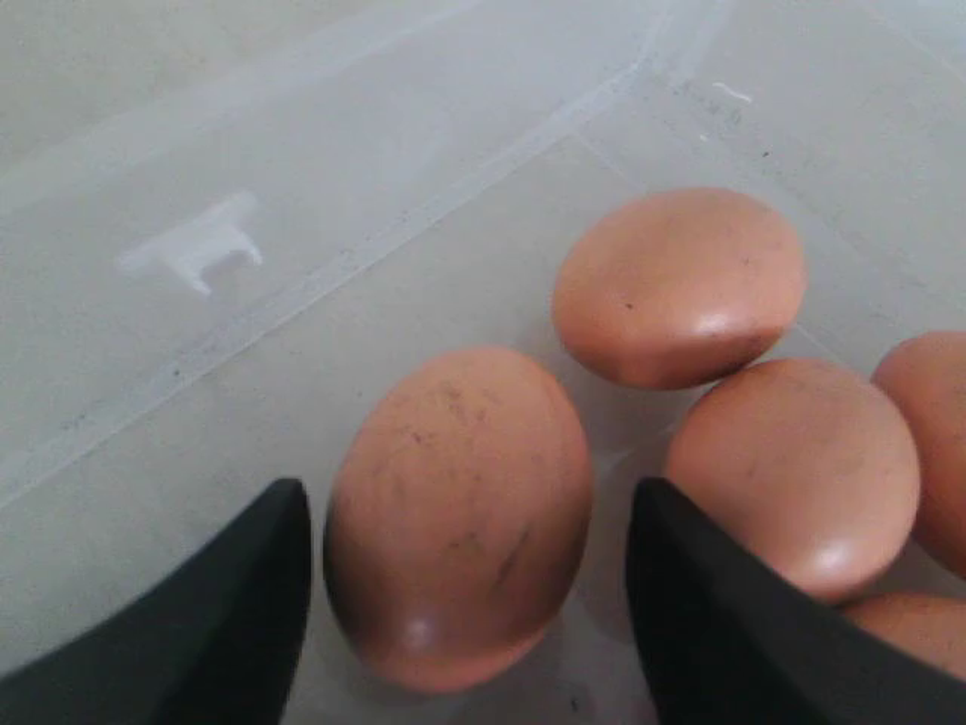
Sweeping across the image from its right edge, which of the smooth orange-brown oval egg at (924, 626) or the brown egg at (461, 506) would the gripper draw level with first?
the smooth orange-brown oval egg
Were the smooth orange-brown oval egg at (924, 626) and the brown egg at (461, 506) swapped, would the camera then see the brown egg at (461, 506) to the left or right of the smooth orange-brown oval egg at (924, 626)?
right
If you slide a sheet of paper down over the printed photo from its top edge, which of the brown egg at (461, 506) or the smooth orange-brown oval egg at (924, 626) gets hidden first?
the brown egg
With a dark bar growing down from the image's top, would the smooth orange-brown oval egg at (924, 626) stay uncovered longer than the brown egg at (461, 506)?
yes
